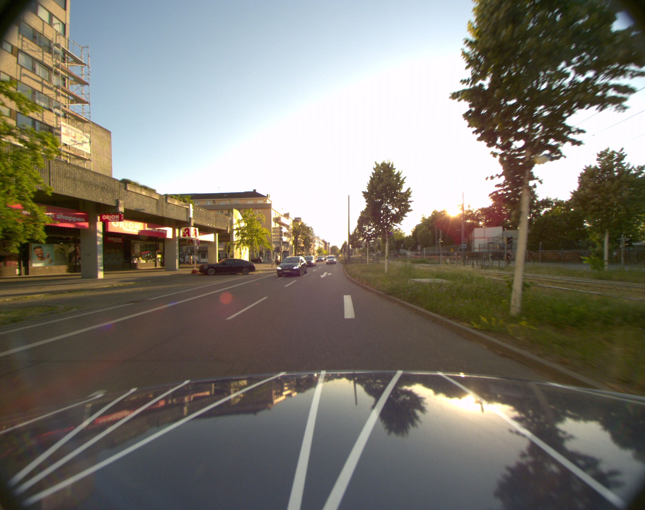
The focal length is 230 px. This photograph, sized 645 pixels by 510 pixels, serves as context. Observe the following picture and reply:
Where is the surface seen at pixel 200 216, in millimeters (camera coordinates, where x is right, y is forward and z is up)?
(-12902, 23666, 4270)

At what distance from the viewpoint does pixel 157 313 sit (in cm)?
740

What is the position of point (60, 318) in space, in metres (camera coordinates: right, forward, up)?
(-8.02, 6.91, -1.86)

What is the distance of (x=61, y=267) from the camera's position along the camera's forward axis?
17.6 metres

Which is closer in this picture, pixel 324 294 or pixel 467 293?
pixel 467 293

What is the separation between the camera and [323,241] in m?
59.2

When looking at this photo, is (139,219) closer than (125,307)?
No

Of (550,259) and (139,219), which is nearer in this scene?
(139,219)

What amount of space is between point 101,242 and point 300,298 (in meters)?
15.8

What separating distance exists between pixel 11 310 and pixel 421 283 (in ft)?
47.7

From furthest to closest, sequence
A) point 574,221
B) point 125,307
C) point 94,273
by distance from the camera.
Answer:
point 574,221
point 94,273
point 125,307

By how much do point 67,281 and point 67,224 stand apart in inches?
142

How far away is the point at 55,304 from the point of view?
8682 millimetres

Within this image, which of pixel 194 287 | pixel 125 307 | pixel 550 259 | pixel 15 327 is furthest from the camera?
pixel 550 259

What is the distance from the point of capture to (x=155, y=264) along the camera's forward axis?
1047 inches

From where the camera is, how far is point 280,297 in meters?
9.22

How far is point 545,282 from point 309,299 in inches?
469

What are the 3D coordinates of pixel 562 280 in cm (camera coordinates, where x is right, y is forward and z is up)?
(1230, 1170, -120)

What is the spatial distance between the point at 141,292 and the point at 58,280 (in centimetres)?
869

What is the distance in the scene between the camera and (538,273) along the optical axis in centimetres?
1543

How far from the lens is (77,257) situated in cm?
1863

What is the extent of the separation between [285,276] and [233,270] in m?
5.12

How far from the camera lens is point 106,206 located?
14313 millimetres
